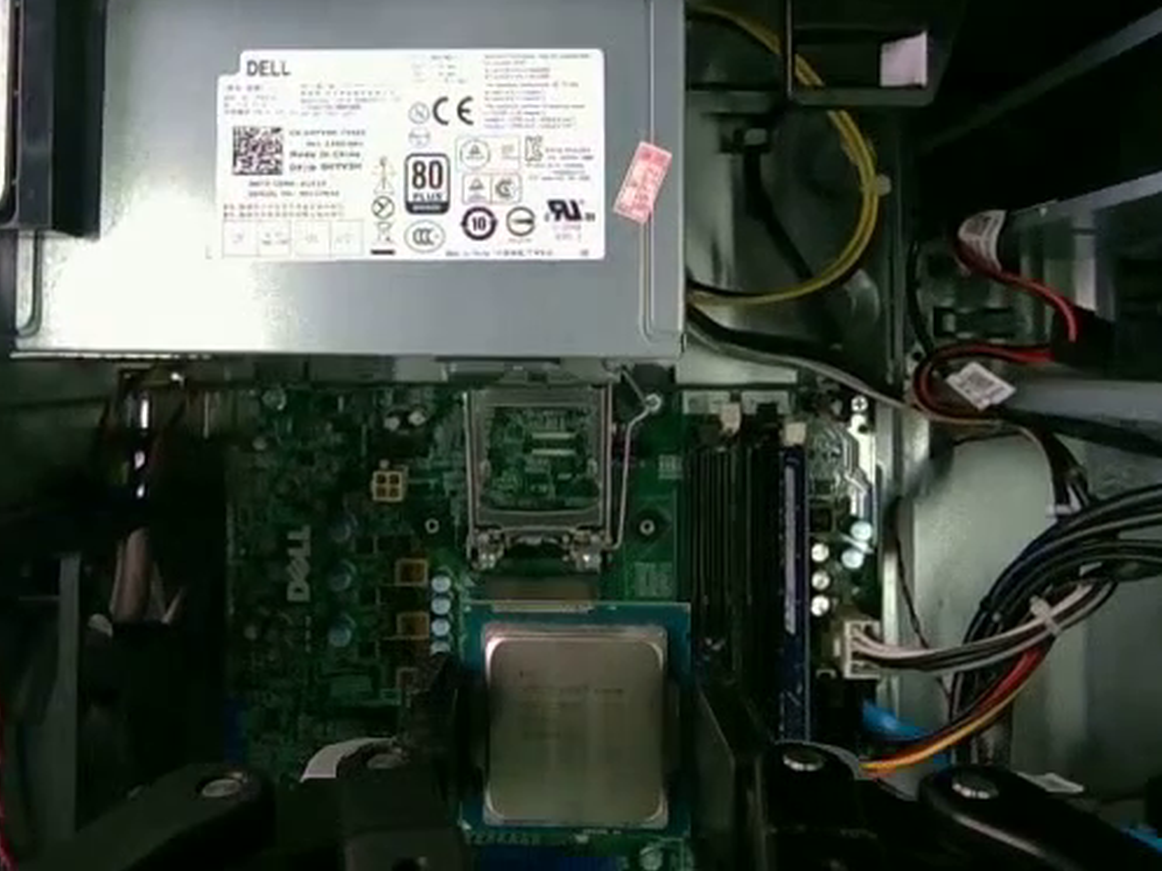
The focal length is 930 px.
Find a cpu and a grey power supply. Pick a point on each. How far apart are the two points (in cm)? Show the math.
Cpu: at (575, 725), depth ~ 14.5 cm
Grey power supply: at (383, 152), depth ~ 18.4 cm
Offset across the image ~ 10.4 cm
Depth offset = 18.4 - 14.5 = 3.9 cm
Distance = sqrt(offset across the image**2 + depth offset**2) = sqrt(10.4**2 + 3.9**2) = 11.1 cm
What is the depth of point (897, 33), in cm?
18.9
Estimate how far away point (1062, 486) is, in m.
0.284
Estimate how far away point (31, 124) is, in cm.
17.3
